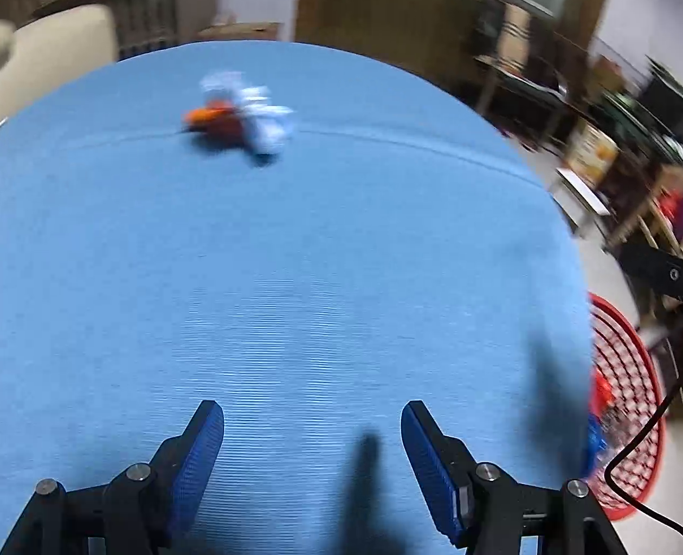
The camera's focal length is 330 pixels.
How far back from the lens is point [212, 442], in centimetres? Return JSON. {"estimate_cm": 9.5}
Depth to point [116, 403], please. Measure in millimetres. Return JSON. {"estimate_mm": 126}
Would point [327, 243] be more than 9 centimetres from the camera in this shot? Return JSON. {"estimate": true}
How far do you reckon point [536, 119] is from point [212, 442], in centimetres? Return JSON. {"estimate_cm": 286.1}
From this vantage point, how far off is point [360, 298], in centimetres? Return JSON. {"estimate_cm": 18.6}
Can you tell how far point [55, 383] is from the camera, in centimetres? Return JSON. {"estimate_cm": 12.2}
